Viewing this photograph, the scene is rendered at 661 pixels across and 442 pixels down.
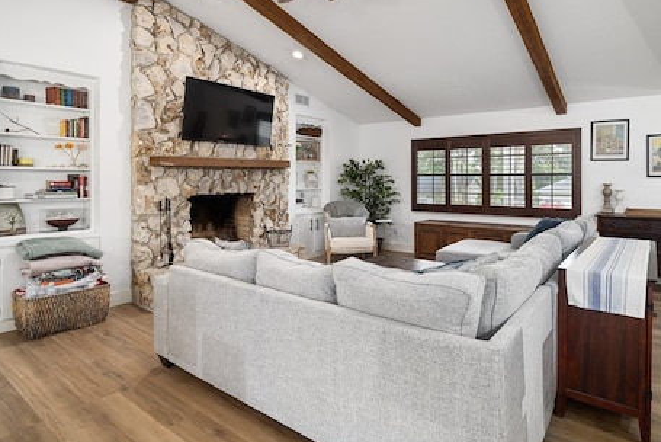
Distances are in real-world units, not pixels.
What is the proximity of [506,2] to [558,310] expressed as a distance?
8.49 ft

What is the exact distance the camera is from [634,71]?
3.83 metres

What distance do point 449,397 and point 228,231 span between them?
5060 mm

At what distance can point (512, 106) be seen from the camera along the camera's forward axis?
5.37 meters

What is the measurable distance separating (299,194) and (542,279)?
200 inches

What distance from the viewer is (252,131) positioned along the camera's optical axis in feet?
17.8

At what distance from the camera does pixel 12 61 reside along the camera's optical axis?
375cm

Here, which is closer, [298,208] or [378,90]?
[378,90]

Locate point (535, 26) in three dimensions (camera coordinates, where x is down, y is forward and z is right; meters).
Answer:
(-1.85, 3.31, 1.96)

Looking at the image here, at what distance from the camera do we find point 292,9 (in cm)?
416

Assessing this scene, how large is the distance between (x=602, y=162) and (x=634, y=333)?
12.7ft

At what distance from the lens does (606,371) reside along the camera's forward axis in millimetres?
1932

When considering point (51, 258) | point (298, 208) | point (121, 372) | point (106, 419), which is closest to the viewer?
point (106, 419)

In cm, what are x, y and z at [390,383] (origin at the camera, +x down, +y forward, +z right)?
(66, 164, 26)

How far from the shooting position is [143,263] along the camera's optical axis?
180 inches

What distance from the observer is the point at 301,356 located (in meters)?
1.97

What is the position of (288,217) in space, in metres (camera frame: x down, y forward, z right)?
(-0.08, 6.13, -0.60)

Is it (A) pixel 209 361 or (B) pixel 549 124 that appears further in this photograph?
(B) pixel 549 124

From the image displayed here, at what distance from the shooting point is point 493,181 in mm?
5815

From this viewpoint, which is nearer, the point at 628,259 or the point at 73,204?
the point at 628,259

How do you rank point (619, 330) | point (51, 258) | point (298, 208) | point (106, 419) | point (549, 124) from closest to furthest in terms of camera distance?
point (619, 330)
point (106, 419)
point (51, 258)
point (549, 124)
point (298, 208)

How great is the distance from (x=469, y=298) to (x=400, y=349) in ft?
1.17

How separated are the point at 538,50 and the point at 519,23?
0.51 meters
